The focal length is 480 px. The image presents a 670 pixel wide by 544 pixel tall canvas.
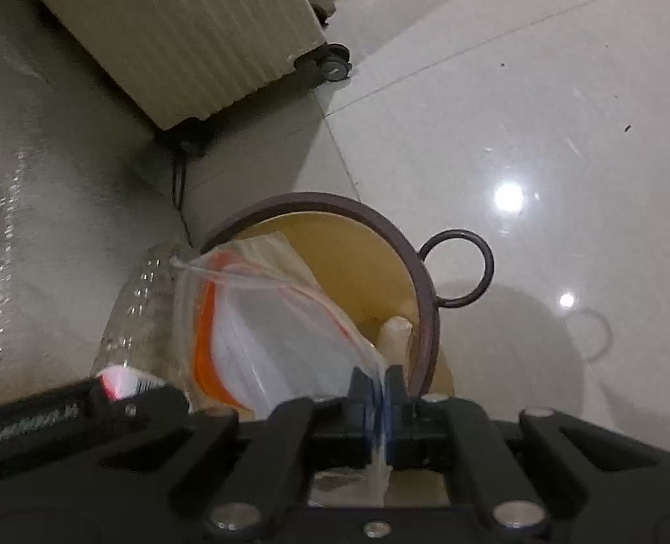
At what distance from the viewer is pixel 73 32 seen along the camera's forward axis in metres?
0.590

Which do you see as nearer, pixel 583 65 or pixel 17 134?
pixel 17 134

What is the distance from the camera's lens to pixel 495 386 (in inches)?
20.68

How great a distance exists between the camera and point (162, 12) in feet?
2.027

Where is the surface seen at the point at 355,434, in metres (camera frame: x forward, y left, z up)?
(0.094, -0.004, -0.033)

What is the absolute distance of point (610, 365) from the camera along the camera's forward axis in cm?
47.9

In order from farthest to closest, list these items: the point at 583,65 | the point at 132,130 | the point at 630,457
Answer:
1. the point at 132,130
2. the point at 583,65
3. the point at 630,457

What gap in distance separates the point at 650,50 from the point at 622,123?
18.4cm

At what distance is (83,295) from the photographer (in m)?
0.461

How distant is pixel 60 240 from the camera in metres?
0.458

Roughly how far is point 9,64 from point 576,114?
77.4 cm

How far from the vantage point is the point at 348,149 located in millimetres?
746

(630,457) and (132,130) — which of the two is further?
(132,130)

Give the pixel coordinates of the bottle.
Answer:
(143, 306)

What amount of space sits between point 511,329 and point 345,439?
0.496 metres

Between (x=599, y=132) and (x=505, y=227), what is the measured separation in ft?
0.688

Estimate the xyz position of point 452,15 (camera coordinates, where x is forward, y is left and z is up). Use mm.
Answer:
(793, -212, 479)

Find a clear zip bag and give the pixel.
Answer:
(273, 333)

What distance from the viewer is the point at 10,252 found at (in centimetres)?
37.8
